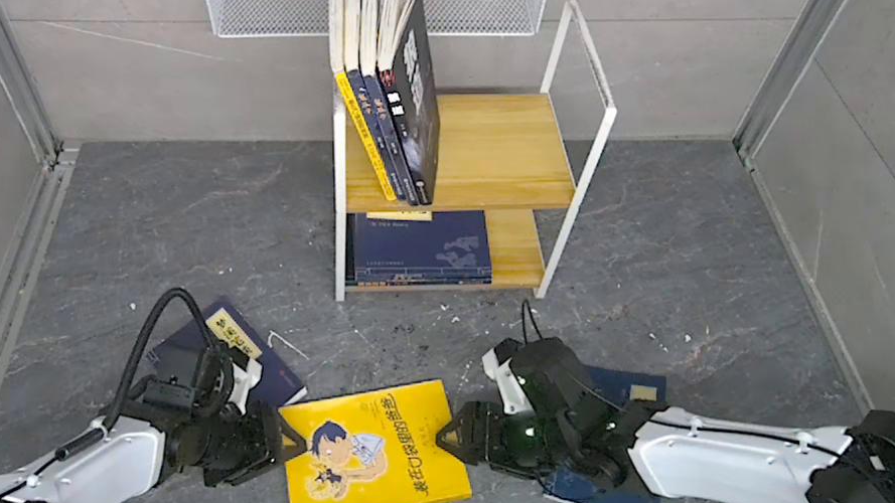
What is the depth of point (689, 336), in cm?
100.9
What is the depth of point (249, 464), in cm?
78.5
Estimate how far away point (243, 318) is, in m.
1.00
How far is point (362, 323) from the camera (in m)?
1.01
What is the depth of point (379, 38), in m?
0.76
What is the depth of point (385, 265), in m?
1.00
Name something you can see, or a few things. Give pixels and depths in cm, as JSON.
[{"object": "yellow book on shelf", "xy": [336, 3], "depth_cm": 80.2}, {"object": "black book white characters", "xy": [407, 77], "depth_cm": 80.2}]
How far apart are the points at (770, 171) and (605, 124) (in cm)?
63.4
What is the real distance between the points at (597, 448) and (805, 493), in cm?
21.6
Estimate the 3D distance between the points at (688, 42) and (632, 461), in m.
0.73
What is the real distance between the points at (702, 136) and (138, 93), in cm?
96.2
